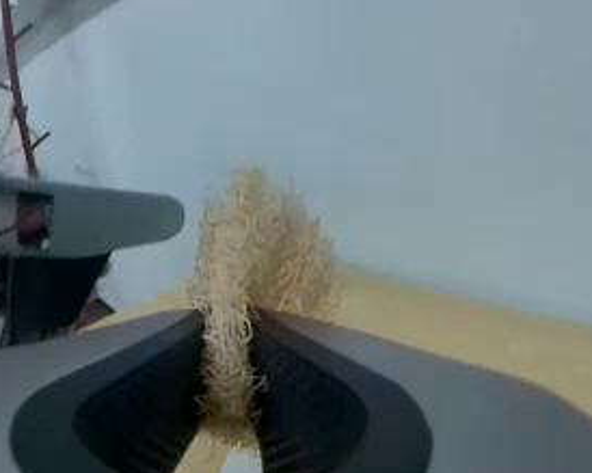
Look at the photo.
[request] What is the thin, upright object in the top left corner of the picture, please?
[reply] It is a thin reddish-brown stem with short side branches, like a twig.
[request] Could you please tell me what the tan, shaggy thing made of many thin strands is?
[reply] It looks like a bundle of fibrous bristles, perhaps a natural-fiber scrubber.
[request] what is distance between the tan scrubber located at (260, 240) and the spot at pixel (500, 44)
[inches] A rough figure will do.
[reply] 16
[request] What's the depth to the spot at pixel (510, 61) in inches? A rough figure will do.
[reply] 13
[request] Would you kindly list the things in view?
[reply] Gripper jaws, a tan fibrous bundle, a reddish-brown twig-like stem, a gray-green rounded part, a pale blue surface and a yellow surface.
[request] Give the depth of the tan scrubber located at (260, 240) relative to the camera. [inches] A rough figure will do.
[reply] 5
[request] Now determine: the spot at pixel (377, 150) or the spot at pixel (186, 50), which is farther from the camera?
[reply] spot at pixel (186, 50)
